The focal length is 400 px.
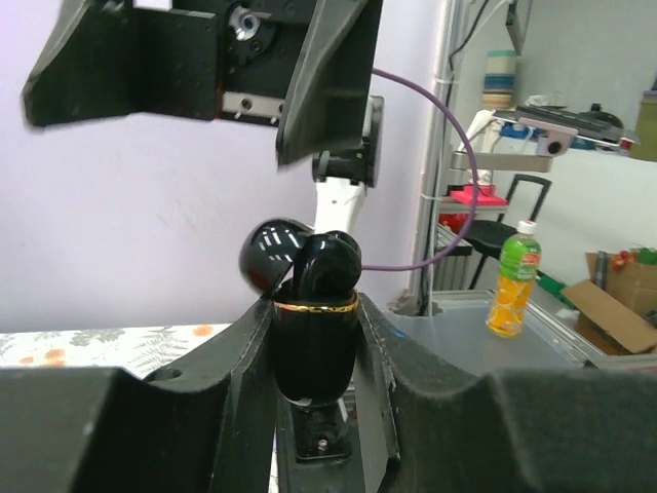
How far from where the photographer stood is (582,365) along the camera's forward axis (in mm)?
678

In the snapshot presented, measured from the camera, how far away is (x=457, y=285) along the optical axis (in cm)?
116.0

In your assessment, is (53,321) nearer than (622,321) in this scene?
Yes

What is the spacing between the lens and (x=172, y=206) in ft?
2.380

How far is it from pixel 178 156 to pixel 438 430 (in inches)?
28.47

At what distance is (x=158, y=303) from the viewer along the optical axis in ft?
2.574

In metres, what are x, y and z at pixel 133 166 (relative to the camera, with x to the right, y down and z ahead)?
(-0.322, -0.144, 0.692)

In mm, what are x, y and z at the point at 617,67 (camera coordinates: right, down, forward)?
(1828, -1125, 2447)

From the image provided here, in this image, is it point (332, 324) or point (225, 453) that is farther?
point (332, 324)

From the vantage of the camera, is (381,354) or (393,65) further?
(393,65)

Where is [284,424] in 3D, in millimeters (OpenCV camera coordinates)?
(-48, 235, 540)

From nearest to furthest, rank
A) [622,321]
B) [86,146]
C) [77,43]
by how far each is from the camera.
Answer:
[77,43]
[86,146]
[622,321]

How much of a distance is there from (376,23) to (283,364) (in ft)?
0.491

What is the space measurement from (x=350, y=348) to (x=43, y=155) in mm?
742

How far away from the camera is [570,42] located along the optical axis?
2.745 m

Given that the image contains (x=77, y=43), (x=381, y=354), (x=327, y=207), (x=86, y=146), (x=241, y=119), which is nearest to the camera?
(x=381, y=354)

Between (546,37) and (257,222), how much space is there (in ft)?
10.463

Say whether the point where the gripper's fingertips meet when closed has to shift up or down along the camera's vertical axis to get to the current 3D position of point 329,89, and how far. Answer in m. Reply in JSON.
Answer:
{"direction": "up", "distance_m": 0.086}

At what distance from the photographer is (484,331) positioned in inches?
30.62

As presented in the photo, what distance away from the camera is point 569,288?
82.42 inches

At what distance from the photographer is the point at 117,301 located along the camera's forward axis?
0.771m

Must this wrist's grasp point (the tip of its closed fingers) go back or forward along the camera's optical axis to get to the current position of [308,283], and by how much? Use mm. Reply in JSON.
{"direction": "back", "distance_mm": 30}

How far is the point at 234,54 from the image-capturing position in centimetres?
21.0

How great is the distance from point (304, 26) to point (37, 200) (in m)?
0.683

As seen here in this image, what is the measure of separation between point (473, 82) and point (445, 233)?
8.282ft

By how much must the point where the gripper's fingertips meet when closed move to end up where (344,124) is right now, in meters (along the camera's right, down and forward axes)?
(0.012, -0.076, 0.037)

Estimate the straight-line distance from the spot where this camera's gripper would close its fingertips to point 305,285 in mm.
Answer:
31
